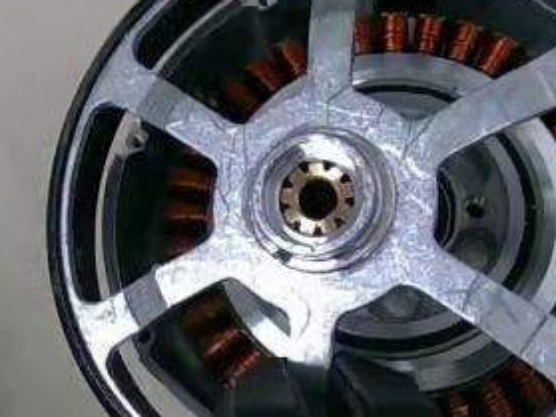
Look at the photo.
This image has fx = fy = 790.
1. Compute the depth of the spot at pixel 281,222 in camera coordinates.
0.097 metres.
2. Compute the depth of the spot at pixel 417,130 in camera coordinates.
0.097 metres.
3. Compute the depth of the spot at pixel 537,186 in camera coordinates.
0.119 metres.
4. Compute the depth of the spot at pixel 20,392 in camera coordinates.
0.150 metres.
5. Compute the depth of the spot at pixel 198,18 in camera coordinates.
0.110 metres.
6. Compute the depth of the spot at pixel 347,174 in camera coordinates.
0.097 metres.
